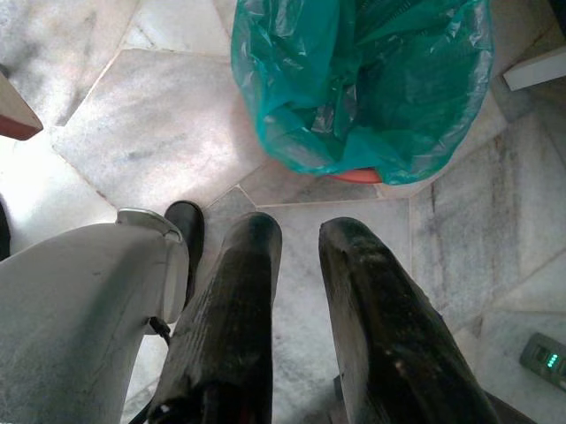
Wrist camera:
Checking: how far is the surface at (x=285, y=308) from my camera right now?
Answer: I'd say 64.3 cm.
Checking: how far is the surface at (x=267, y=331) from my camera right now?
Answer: I'd say 6.0 cm.
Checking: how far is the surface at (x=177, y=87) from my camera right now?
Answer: I'd say 59.2 cm.
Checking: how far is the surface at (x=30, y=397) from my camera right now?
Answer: I'd say 10.3 cm.
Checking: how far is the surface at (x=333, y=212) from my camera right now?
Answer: I'd say 63.6 cm.
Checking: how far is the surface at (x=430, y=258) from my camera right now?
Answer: I'd say 68.4 cm.
